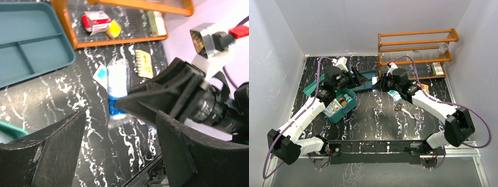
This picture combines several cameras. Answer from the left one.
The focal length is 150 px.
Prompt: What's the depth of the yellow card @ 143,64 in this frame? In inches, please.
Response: Roughly 23 inches from the viewpoint.

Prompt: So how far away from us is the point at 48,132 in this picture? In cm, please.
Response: Estimated at 9 centimeters.

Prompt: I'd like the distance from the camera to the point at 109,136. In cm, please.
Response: The point at 109,136 sits about 45 centimeters away.

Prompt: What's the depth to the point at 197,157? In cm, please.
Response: About 7 centimeters.

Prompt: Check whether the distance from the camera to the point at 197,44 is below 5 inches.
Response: No.

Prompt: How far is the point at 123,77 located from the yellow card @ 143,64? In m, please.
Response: Somewhere around 0.39 meters.

